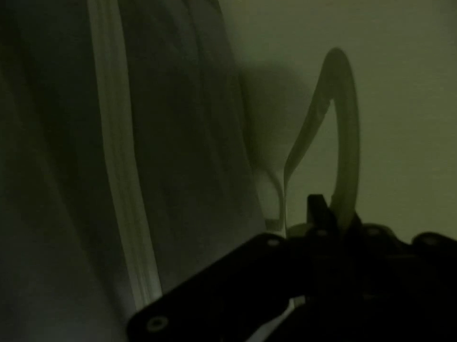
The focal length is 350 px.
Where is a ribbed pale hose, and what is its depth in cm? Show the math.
Pixel: (106, 37)
Endpoints: (105, 156), (133, 152)
Apparent size = sqrt((133 - 105)^2 + (156 - 152)^2) = 28 px
True size: about 3.0 cm
Depth = focal length * true size / apparent size = 350 * 3.0 / 28 = 37.5 cm
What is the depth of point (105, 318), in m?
0.292
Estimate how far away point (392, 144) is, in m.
0.468
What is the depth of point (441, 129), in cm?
45.0
